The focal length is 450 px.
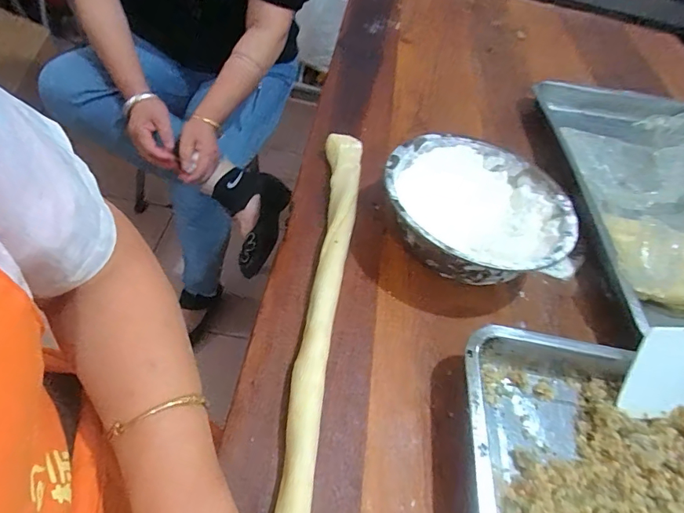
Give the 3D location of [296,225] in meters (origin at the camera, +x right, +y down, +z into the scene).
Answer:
(-0.056, -0.038, 0.546)

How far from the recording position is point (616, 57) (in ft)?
3.796

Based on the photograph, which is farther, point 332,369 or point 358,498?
point 332,369

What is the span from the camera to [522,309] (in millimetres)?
528

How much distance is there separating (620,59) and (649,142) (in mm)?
515

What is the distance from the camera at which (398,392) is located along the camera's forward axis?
0.428 m

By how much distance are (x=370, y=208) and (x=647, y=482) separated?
40.0 centimetres

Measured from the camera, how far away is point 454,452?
398 millimetres

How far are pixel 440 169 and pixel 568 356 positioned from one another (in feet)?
0.862

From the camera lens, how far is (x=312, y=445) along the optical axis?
0.364 meters

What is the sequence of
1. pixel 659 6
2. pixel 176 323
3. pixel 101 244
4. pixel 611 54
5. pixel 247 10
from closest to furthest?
pixel 101 244, pixel 176 323, pixel 247 10, pixel 611 54, pixel 659 6

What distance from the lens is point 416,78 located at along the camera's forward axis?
4.534ft

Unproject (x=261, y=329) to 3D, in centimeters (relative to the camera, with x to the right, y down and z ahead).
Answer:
(-8.0, 7.2, 44.4)

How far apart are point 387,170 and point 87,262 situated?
0.334 metres

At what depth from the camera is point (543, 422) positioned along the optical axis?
0.423 m

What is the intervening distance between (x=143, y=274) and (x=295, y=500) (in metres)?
0.201

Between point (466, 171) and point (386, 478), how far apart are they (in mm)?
380

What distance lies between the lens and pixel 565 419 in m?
0.430

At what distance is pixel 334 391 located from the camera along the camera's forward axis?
1.380 ft

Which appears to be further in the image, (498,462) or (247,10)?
(247,10)

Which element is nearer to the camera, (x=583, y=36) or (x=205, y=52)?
(x=205, y=52)

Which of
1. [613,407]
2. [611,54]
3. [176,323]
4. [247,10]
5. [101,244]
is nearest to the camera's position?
[101,244]

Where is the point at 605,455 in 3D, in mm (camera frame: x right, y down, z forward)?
(240, 181, 407)
